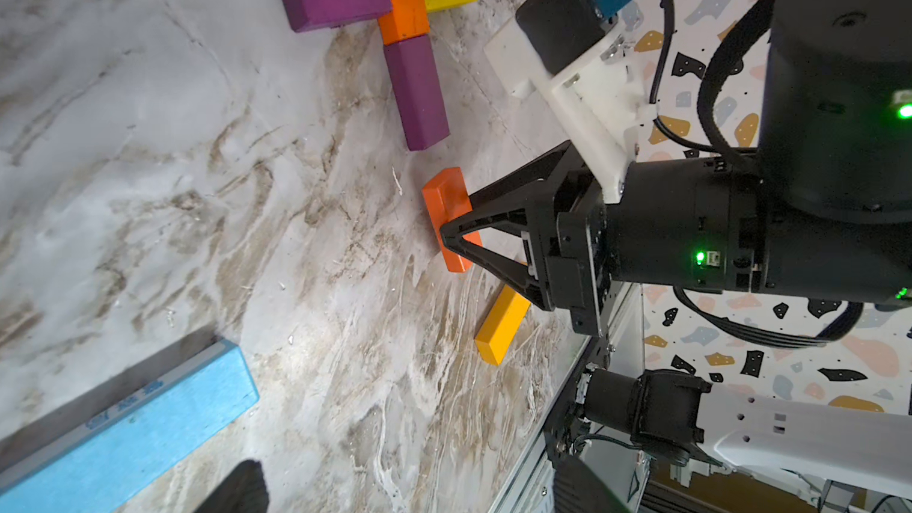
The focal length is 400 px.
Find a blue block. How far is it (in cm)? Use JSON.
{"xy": [39, 506], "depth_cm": 12.9}
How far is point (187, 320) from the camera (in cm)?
17.1
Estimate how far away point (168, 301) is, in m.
0.165
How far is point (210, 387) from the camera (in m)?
0.166
